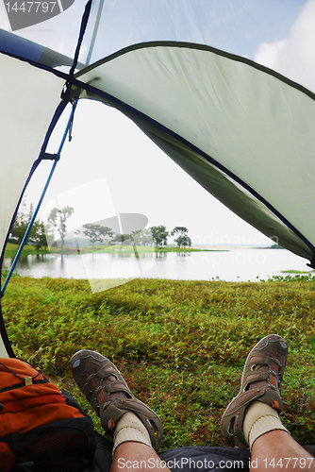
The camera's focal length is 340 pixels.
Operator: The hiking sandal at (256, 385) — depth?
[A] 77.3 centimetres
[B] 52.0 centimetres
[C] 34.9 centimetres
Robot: A
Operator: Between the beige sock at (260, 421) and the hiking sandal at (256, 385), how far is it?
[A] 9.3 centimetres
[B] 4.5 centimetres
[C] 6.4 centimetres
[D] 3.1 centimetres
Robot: A
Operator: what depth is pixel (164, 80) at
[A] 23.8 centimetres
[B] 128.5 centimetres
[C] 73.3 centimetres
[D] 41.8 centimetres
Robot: C
